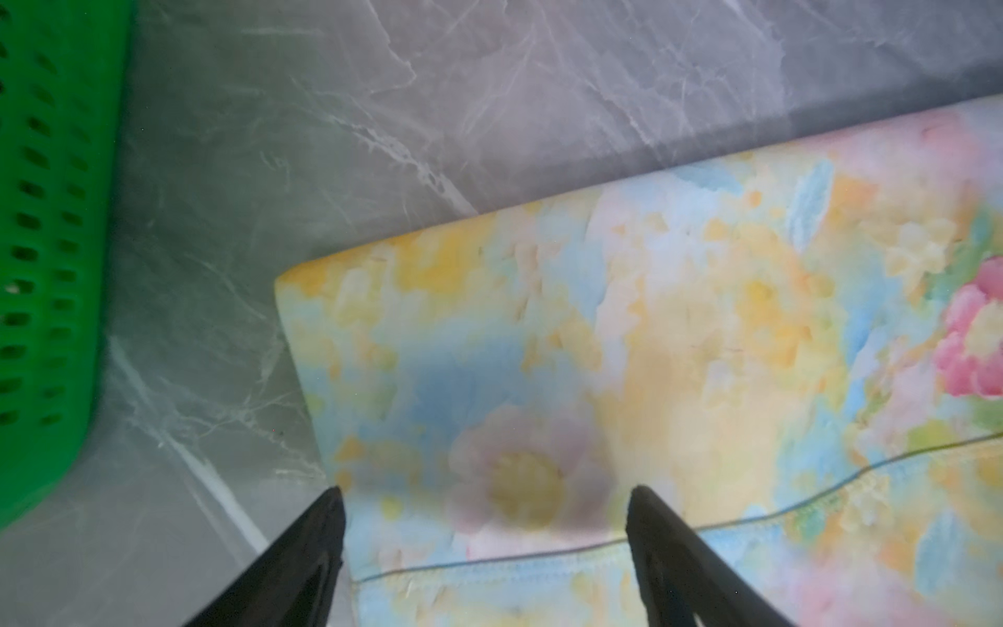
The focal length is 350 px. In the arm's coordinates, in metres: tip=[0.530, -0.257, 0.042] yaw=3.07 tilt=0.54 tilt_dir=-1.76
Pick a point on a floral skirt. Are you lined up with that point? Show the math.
Floral skirt: pixel (625, 336)
Spot straight below the gripper: (482, 482)
Offset right in the picture ≈ 0.046 m
Offset up in the picture ≈ 0.043 m
Picture right, in the arm's axes = (cos(yaw), sin(yaw)) = (cos(3.07), sin(3.07)) = (-0.997, 0.072)
Picture up, in the arm's axes = (-sin(yaw), cos(yaw)) = (-0.072, -0.997)
Move = offset right · picture right + offset up · picture up = 0.046 · (-0.997, 0.072) + 0.043 · (-0.072, -0.997) = (-0.049, -0.040) m
New position = tip + move = (0.530, -0.257) + (-0.049, -0.040) = (0.481, -0.297) m
Distance to move = √((-0.049)² + (-0.040)²) = 0.063 m
Lined up (within 0.02 m)? 0.063 ≥ 0.02, so no
